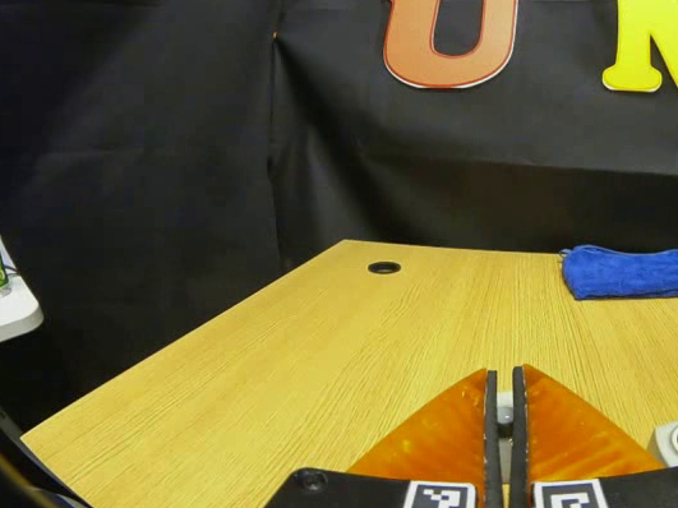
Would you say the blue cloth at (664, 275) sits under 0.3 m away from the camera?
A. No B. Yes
A
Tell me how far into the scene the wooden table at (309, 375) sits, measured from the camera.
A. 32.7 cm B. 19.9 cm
A
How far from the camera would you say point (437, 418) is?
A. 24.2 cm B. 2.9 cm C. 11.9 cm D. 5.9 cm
C
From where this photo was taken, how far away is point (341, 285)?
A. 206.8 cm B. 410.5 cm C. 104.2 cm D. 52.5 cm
D
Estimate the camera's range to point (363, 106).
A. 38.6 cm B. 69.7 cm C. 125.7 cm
B
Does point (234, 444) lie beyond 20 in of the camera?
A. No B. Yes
A
